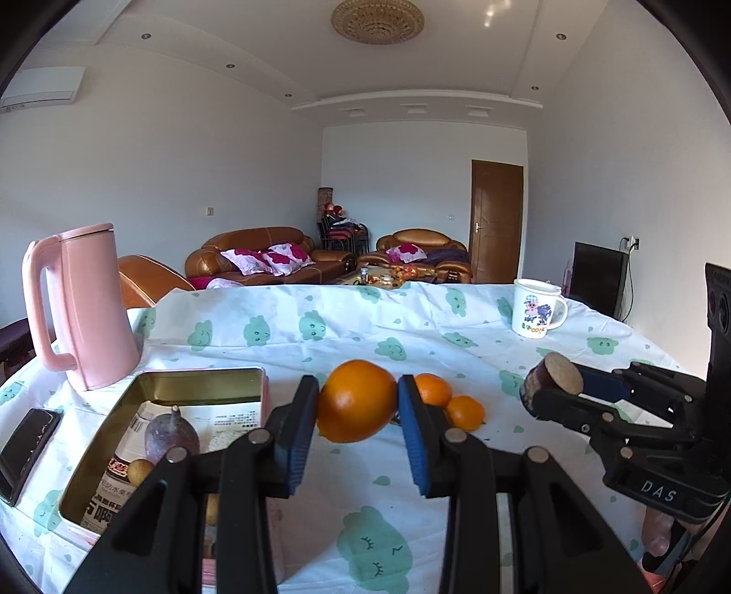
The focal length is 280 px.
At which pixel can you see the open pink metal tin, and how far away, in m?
[137,384], 0.218 m

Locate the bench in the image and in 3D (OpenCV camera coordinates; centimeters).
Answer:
(320, 329), at (-6.1, 2.7, 45.4)

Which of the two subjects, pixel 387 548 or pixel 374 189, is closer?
pixel 387 548

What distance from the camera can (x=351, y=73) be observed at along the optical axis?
8.226ft

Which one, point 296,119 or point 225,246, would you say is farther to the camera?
point 296,119

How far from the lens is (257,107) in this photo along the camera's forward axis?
9.027 feet

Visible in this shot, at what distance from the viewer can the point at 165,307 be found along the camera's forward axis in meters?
0.405

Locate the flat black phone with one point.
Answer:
(25, 448)

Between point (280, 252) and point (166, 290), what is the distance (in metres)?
2.039

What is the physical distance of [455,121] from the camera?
3.584 meters

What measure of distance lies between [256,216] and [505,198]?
371.3 cm

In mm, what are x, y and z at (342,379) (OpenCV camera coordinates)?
(-6, 28, 113)

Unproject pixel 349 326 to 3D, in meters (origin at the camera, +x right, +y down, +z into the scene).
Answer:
(-0.014, 0.023, 0.473)

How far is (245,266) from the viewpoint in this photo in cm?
236.0

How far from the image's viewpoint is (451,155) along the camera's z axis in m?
3.804

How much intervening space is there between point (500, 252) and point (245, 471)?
4.650 m

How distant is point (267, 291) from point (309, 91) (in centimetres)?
393.7

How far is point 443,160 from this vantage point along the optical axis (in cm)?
386.6

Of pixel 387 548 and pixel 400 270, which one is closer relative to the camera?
pixel 387 548

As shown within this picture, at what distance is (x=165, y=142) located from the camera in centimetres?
178.5
